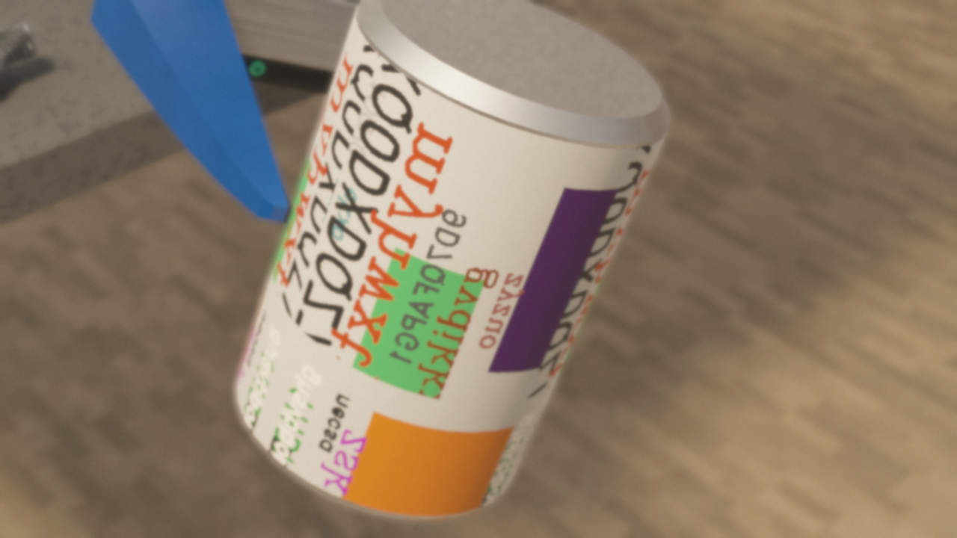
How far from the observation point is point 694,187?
2.06 m

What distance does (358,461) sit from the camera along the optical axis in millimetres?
328

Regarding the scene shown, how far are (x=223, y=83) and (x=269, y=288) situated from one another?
6.0 centimetres

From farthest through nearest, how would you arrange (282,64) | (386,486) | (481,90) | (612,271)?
(612,271) → (282,64) → (386,486) → (481,90)

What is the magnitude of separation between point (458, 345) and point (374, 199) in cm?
3.7

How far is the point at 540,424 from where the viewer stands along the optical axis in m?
1.66

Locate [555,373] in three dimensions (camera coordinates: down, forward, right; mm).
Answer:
(25, 339, 18)

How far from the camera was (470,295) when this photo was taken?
1.007 feet

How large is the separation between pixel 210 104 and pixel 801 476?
1340 millimetres

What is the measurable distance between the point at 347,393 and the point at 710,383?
143.7cm

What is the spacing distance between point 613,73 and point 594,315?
4.949 ft

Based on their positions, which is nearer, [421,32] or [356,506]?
[421,32]

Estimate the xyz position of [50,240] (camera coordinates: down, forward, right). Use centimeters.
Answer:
(-3.9, 194.8, -57.7)

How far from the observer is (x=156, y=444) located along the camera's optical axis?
163.4 cm

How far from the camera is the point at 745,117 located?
2212 mm

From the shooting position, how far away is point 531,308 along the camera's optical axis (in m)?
0.31

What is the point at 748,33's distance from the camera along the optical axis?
2.43 metres

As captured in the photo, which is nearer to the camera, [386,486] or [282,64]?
[386,486]

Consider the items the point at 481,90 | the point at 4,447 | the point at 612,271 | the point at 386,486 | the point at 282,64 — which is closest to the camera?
the point at 481,90

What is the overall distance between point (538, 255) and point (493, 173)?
0.89 inches

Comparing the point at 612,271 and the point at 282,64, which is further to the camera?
the point at 612,271

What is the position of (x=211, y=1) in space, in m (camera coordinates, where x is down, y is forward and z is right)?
(-0.075, 0.405, -0.075)

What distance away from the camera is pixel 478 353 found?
1.034 ft
